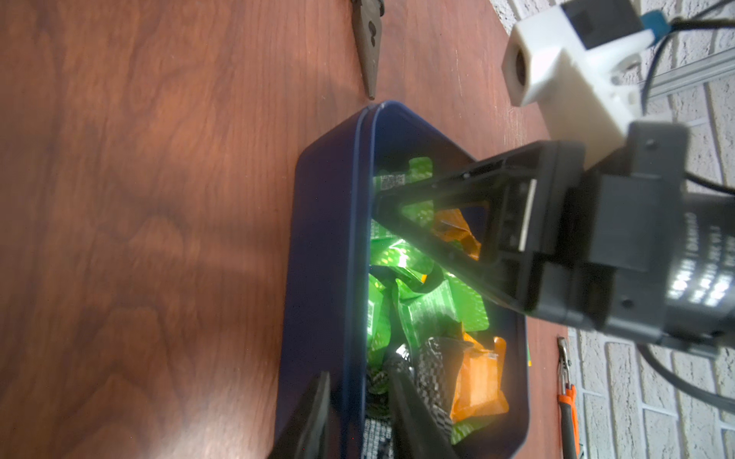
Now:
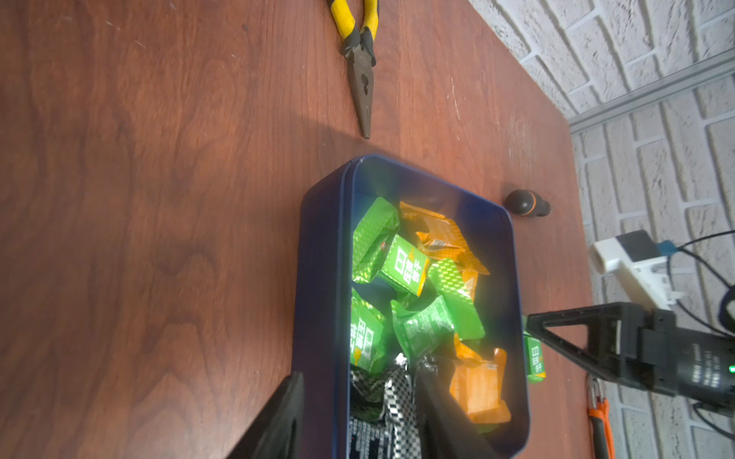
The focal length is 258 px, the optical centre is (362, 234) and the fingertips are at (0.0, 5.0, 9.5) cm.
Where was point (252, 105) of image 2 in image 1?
[237, 32]
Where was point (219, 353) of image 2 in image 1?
[189, 347]
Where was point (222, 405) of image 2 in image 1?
[191, 412]
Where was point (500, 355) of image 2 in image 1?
[500, 344]
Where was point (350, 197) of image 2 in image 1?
[369, 145]
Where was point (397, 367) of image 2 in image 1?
[399, 358]
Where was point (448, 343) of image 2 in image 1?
[450, 332]
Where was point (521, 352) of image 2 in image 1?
[522, 342]
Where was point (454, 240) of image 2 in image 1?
[460, 223]
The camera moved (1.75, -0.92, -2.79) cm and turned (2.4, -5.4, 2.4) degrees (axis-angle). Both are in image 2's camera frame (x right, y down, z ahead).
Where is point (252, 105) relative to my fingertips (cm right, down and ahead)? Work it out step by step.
In image 1: (237, 32)
Lens distortion: small
Corrected for the turn = (237, 32) rotated by (-2.4, 5.4, -2.4) degrees = (262, 61)
Shift in y = 61 - 105 = -44 px
Pixels from centre = 61 - 234 = -173 px
Depth = (focal length * move down - pixels from centre * move ahead) / shift = (258 * (-0.92) - (-173) * (-2.79)) / (-44) = (-237.36 - 482.67) / (-44) = -720.03 / (-44) = 16.4 cm
Right of the camera: about -7.1 cm
Down from the camera: about -7.7 cm
From the fingertips = (right, down, depth) - fingertips = (-7.1, -7.7, 16.4) - (0.0, 5.0, 9.5) = (-7.1, -12.7, 6.9) cm
Between the fingers? no
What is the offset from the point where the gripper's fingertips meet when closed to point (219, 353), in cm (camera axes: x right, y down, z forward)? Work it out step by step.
In image 1: (189, 347)
Lens distortion: small
Corrected for the turn = (189, 347) rotated by (-2.4, 5.4, -2.4) degrees = (224, 360)
Shift in y = 360 - 353 = 7 px, too small to triangulate
Estimated depth: about 13.8 cm
Right of the camera: about -7.7 cm
Down from the camera: about 6.0 cm
From the fingertips = (right, down, depth) - fingertips = (-7.7, 6.0, 13.8) - (0.0, 5.0, 9.5) = (-7.7, 1.0, 4.3) cm
Between the fingers? no
